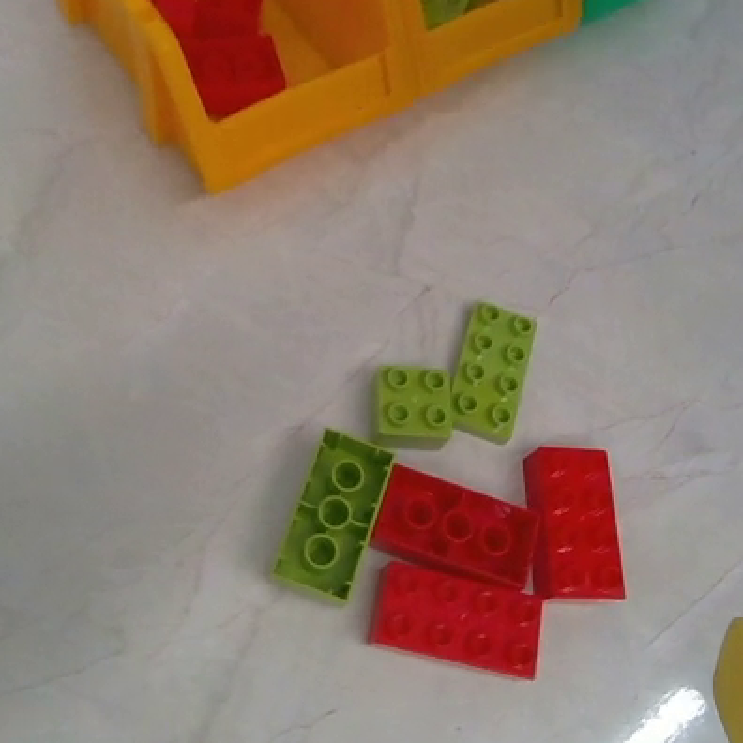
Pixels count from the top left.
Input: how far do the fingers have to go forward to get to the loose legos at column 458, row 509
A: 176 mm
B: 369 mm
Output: A
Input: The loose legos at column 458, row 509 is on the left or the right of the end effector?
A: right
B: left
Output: A
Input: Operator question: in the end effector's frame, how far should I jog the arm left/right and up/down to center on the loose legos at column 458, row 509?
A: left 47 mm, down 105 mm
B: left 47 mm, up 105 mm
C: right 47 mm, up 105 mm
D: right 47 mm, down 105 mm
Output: D
